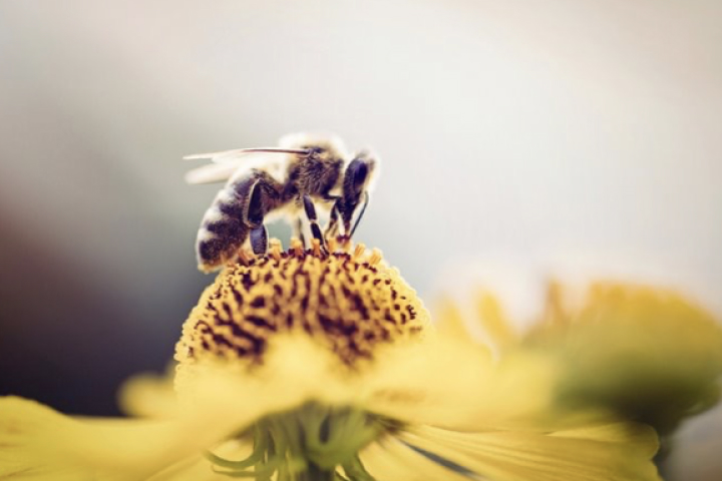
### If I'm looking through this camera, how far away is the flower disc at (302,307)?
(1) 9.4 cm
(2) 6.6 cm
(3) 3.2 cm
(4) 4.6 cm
(1) 9.4 cm

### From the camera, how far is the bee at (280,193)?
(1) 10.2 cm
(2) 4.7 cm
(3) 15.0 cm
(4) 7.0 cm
(1) 10.2 cm

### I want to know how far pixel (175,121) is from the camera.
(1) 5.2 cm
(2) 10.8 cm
(2) 10.8 cm

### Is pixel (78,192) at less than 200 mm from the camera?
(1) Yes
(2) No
(1) Yes

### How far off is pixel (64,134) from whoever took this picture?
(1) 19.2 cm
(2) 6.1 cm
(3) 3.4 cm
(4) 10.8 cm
(4) 10.8 cm

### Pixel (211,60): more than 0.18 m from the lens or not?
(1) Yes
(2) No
(2) No

